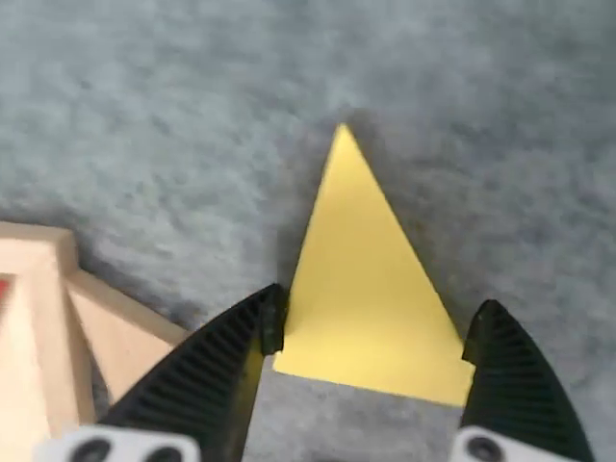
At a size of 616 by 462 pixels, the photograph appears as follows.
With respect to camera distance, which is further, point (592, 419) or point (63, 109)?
point (592, 419)

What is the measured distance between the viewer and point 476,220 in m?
0.113

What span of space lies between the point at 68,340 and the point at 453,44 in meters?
0.123

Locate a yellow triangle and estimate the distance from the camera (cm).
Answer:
(361, 278), 11.2 cm

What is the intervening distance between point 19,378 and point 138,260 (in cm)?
6.0

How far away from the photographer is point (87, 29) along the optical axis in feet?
0.314

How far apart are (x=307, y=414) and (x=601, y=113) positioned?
118 mm

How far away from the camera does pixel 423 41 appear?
96 millimetres

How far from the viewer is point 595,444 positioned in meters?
0.144

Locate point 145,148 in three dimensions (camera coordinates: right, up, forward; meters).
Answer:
(-0.042, 0.020, 0.107)

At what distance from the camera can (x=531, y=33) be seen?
9.5 centimetres

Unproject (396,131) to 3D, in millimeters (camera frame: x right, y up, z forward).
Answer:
(19, 24, 104)

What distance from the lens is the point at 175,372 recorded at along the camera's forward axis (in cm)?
8.9

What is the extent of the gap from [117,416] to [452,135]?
0.302ft

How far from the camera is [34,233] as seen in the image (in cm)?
11.0

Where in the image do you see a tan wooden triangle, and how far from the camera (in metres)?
(115, 337), 0.118 metres

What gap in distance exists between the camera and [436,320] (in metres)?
0.115

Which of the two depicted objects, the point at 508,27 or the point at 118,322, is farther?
the point at 118,322

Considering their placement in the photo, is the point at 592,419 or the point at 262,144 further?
the point at 592,419
